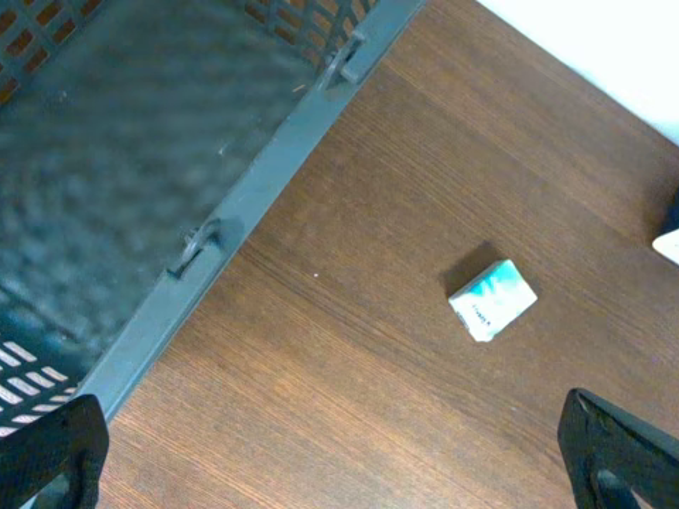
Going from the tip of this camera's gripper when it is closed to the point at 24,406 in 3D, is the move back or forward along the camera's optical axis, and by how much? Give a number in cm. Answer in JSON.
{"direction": "forward", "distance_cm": 19.7}

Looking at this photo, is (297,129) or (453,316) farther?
(453,316)

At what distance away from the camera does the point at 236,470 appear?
1.378ft

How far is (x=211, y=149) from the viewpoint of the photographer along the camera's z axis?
43.7cm

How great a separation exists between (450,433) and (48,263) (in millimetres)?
409

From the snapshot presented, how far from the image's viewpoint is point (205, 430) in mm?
421

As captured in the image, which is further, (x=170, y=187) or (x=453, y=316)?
(x=453, y=316)

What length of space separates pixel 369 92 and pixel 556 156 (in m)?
0.233

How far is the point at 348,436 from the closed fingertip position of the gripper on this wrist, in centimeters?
37.5

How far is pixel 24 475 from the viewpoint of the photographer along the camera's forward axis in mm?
73

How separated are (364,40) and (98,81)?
1.106ft

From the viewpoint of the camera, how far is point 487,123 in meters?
0.530

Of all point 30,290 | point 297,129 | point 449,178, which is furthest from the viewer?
point 449,178

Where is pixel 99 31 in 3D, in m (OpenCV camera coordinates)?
(-0.229, -0.212, 0.433)

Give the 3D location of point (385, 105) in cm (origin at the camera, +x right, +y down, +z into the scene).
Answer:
(5.1, -16.6, 51.0)

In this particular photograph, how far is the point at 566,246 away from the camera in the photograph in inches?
20.50

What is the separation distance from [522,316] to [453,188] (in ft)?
0.516

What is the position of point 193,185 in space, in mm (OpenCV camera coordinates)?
(-137, -64, 429)

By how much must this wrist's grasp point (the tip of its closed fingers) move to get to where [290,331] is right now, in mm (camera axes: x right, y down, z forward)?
(-46, 41, 354)

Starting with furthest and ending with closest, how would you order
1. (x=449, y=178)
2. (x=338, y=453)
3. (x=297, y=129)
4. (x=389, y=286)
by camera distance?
(x=449, y=178), (x=389, y=286), (x=338, y=453), (x=297, y=129)

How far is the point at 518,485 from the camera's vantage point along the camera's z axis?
1.521 ft

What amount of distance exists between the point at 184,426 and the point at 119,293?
0.442 feet

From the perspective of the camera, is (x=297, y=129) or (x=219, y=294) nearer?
(x=297, y=129)

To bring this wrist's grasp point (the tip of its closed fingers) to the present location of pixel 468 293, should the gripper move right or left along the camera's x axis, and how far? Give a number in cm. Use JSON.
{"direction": "right", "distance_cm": 13.1}

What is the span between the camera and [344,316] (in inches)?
18.16

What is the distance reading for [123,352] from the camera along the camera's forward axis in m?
0.164

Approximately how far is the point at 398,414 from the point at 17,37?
0.478 m
